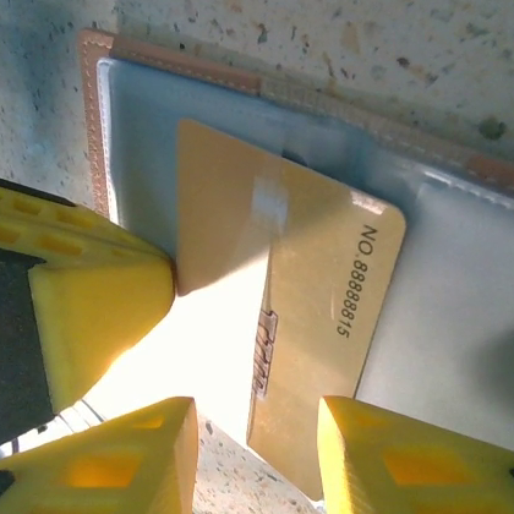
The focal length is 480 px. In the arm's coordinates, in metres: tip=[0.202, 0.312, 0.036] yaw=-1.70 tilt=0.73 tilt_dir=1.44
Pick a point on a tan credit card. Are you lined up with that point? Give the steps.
Tan credit card: pixel (334, 236)
Going straight down, the gripper lands at: (325, 361)
Error right in the picture ~ 0.001 m
Error up in the picture ~ 0.031 m
Picture right, in the arm's axes = (cos(yaw), sin(yaw)) = (cos(-1.70), sin(-1.70)) = (-0.129, -0.992)
Picture up, in the arm's axes = (-sin(yaw), cos(yaw)) = (0.992, -0.129)
Move = error right * picture right + error up * picture up = 0.001 * (-0.129, -0.992) + 0.031 * (0.992, -0.129) = (0.031, -0.005) m
Target = tip + move = (0.202, 0.312) + (0.031, -0.005) = (0.233, 0.307) m
Length of the move = sqrt(0.031**2 + (-0.005)**2) = 0.031 m
Lined up (within 0.02 m)? 0.031 >= 0.02, so no
